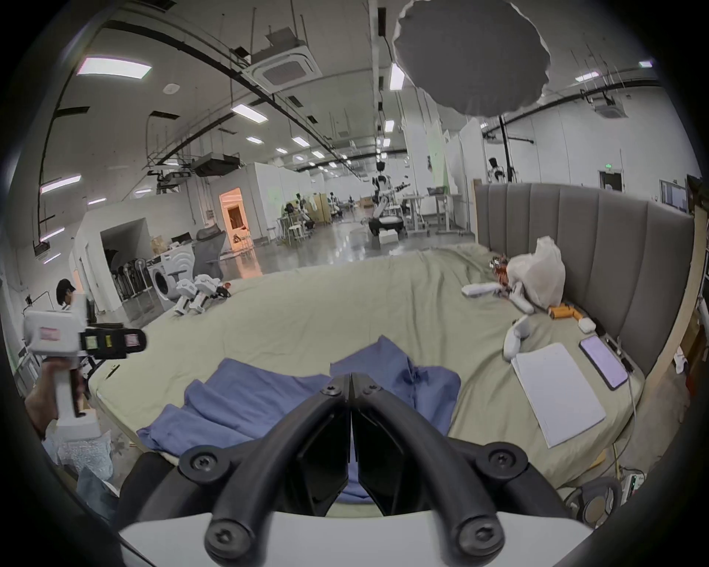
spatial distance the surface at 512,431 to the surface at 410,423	12.9 inches.
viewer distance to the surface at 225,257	239.9 inches.
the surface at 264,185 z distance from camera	252.8 inches.
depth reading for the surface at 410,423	2.4 inches.
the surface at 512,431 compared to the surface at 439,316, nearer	The surface at 512,431.
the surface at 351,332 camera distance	22.3 inches.
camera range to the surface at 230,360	19.9 inches.
